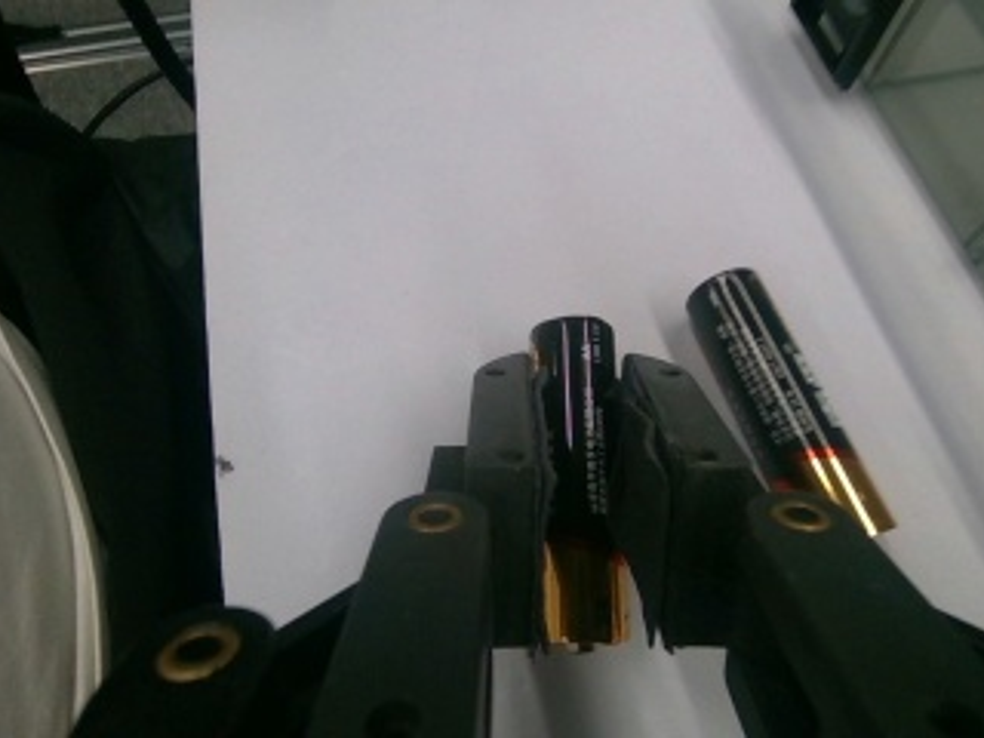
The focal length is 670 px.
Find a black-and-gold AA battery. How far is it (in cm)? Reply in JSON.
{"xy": [570, 342], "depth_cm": 9.4}
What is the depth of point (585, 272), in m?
0.133
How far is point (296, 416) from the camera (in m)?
0.119
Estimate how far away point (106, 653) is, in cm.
16.1
